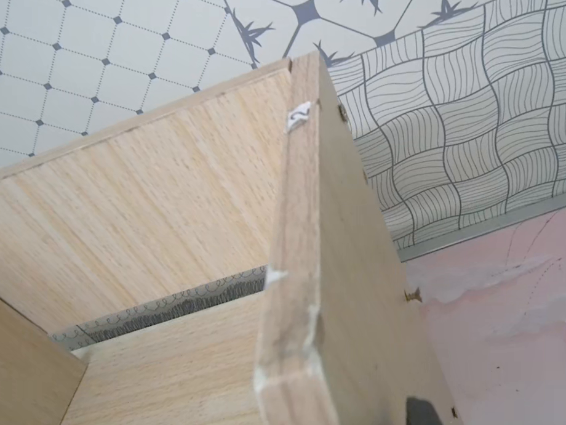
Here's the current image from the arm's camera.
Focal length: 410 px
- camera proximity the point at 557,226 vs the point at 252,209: the point at 252,209
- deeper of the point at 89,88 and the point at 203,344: the point at 89,88
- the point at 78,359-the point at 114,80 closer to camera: the point at 78,359
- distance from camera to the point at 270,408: 64 mm
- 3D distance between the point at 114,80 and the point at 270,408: 463 mm
